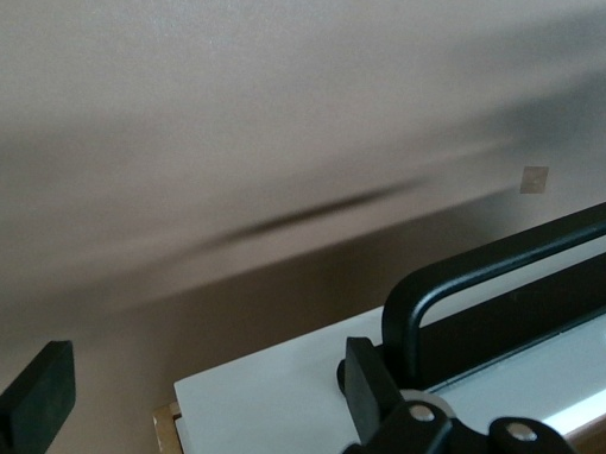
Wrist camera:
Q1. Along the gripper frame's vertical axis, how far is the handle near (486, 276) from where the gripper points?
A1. 2.5 centimeters up

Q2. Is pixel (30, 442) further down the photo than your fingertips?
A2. yes

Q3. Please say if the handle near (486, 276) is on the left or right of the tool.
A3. right

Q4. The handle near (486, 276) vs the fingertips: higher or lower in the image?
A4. higher

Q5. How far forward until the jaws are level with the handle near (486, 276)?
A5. ~0.5 centimeters

